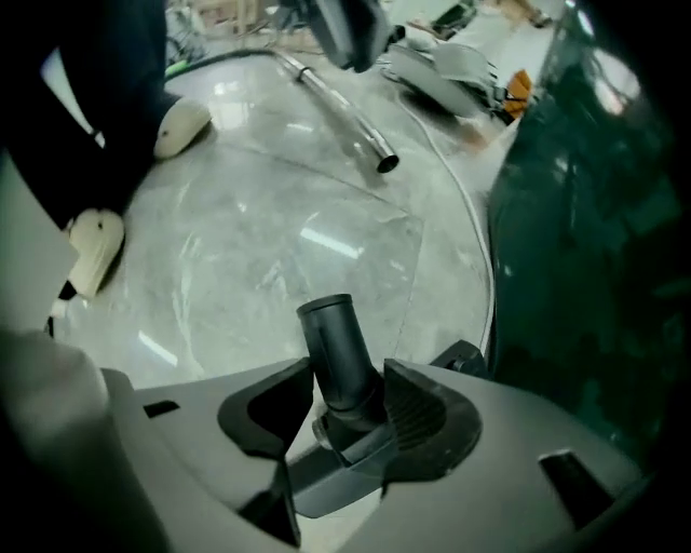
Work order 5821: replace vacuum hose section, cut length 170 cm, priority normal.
Question: Let me know the depth of pixel (363,367). Use a full sentence.
Answer: Pixel (363,367) has a depth from the camera of 103 millimeters.

Question: Say which is nearer to the lens: pixel (354,253) or pixel (254,362). Use a full sentence.
Answer: Between pixel (354,253) and pixel (254,362), the one that comes first in depth is pixel (254,362).

Question: How do the nozzle at (337,344) and pixel (397,265) compare, which is closer to the camera? Use a full sentence.
Answer: In this photo, of the nozzle at (337,344) and pixel (397,265), the one closer to the camera is the nozzle at (337,344).

Question: Is pixel (253,260) in excess of 100 millimeters from the lens? Reply YES or NO.
Answer: YES

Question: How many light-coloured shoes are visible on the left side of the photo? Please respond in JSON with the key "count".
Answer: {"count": 2}

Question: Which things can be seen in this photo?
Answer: A gripper, a black cylindrical part, a metal tube, a pale cord, a pair of light-coloured shoes and a dark green surface are in view.

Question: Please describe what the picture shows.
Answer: The picture shows a gripper with dark fingertips around a black cylindrical part, above a glossy pale floor where a shiny metal tube lies and a person in dark clothing stands to the left.

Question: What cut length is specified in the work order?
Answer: The work order specifies a cut length of 170 cm.

